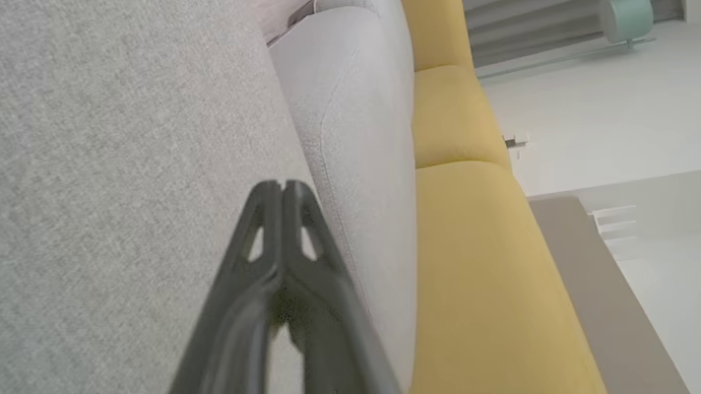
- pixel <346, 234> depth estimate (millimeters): 664
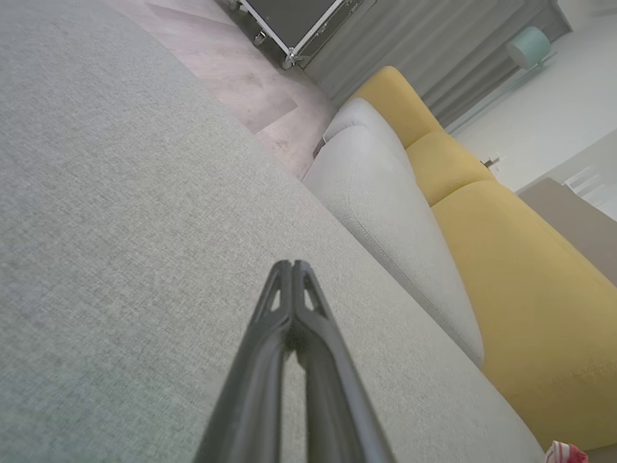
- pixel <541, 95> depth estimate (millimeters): 2444
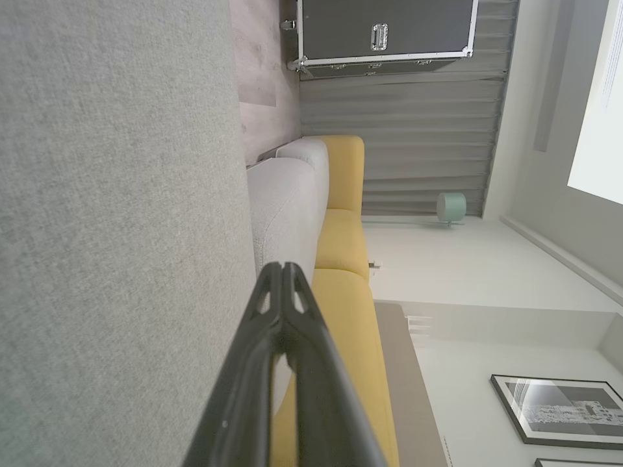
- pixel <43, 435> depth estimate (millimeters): 106
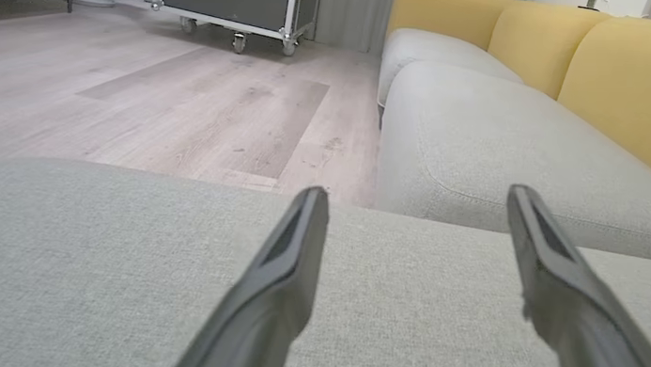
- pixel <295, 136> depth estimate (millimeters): 1631
